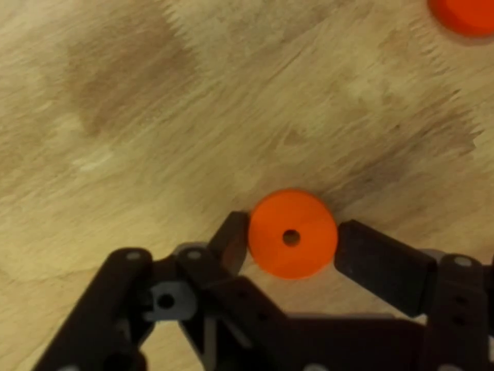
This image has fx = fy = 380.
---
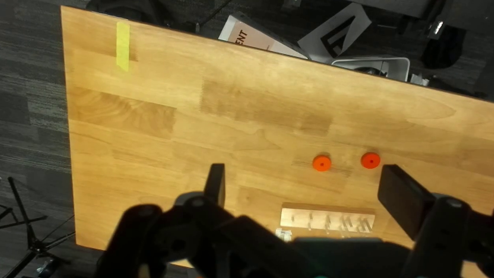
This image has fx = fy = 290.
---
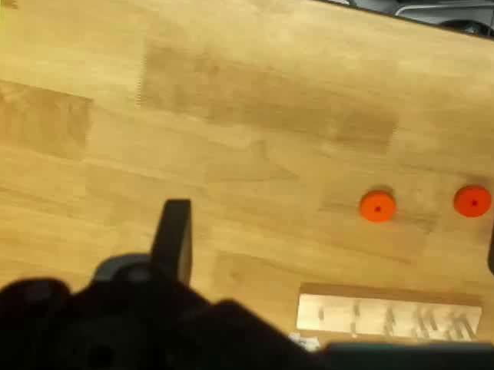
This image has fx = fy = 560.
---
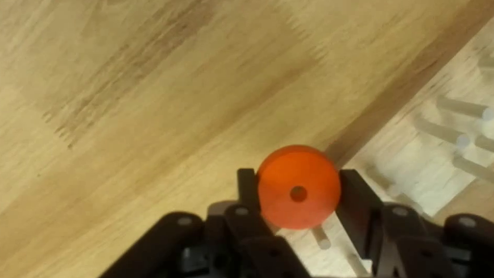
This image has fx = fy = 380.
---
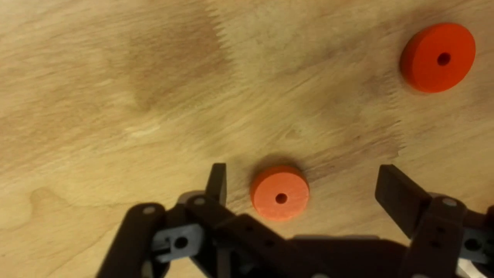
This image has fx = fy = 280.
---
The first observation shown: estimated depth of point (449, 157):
16 centimeters
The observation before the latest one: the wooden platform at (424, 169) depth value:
20 centimeters
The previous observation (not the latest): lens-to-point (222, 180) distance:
21 centimeters
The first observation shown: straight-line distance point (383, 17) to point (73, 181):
15 centimeters
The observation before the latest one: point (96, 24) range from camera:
19 centimeters
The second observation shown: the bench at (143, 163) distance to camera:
67 centimeters
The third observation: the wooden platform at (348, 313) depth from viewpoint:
70 centimeters
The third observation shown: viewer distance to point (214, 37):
56 centimeters
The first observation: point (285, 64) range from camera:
16 centimeters
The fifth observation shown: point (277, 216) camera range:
18 centimeters
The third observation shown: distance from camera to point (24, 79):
59 centimeters
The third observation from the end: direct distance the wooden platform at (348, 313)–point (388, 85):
29 centimeters
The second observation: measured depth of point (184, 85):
59 centimeters
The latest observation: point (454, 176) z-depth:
20 centimeters
